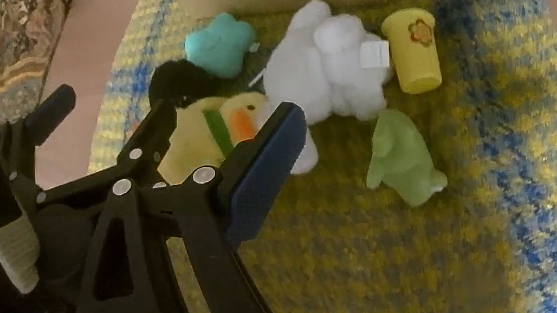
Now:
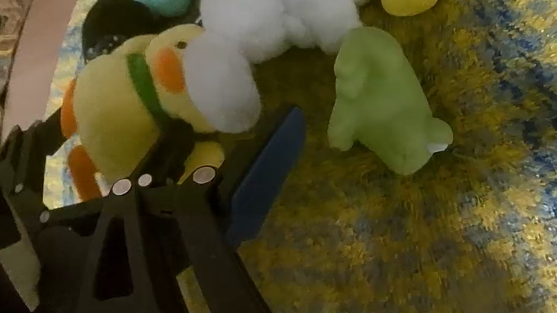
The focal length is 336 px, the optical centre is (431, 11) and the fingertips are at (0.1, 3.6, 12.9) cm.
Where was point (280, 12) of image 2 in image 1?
[328, 91]
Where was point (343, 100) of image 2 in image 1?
[376, 158]
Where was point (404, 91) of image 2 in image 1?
[416, 153]
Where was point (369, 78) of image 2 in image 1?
[394, 145]
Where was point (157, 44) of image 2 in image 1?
[230, 105]
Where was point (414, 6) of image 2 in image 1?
[423, 87]
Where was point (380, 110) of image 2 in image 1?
[400, 165]
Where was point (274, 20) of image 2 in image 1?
[323, 97]
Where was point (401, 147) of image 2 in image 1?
[413, 188]
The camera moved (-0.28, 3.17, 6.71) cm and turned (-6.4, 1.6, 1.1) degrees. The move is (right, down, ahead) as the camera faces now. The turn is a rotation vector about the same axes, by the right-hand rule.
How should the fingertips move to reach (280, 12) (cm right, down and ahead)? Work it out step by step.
In image 1: (328, 91)
Lens distortion: too large to triangulate
Depth by eye ≈ 14.3 cm
Right of the camera ≈ -6.9 cm
Down from the camera ≈ 0.0 cm
Offset = (right, down, depth) - fingertips = (-6.9, 0.0, 14.3) - (0.1, 3.6, 12.9) = (-7.0, -3.6, 1.4) cm
Between the fingers? no
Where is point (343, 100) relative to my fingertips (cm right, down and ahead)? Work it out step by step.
In image 1: (376, 158)
Lens distortion: too large to triangulate
Depth by eye ≈ 11.6 cm
Right of the camera ≈ -3.2 cm
Down from the camera ≈ 3.2 cm
Offset = (right, down, depth) - fingertips = (-3.2, 3.2, 11.6) - (0.1, 3.6, 12.9) = (-3.3, -0.4, -1.3) cm
Between the fingers? maybe
